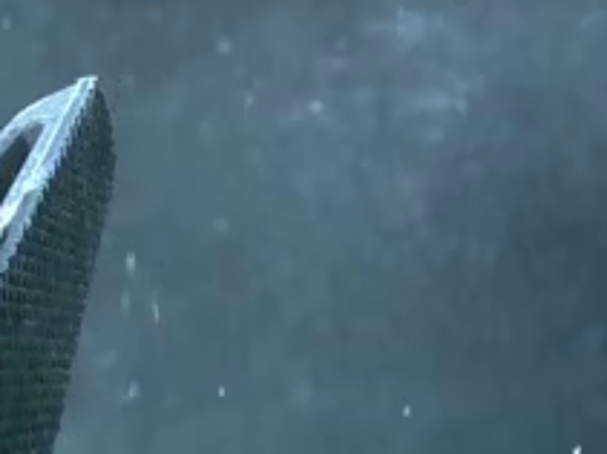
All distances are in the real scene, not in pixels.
<question>I'm wondering how far the point at (185, 222) is from the point at (384, 50).</question>
<answer>12.4 cm.</answer>
<question>I'm wondering how far the point at (579, 340) is from the point at (182, 56).</question>
<answer>22.6 cm.</answer>
<question>I'm wondering how far the point at (530, 7) is from the point at (539, 168).</question>
<answer>8.7 cm.</answer>
<question>Is the point at (384, 162) at less than 60 cm from the camera? Reply YES or NO.</question>
<answer>YES.</answer>
<question>Is the point at (185, 222) at less than 100 cm from the camera? Reply YES or NO.</question>
<answer>YES.</answer>
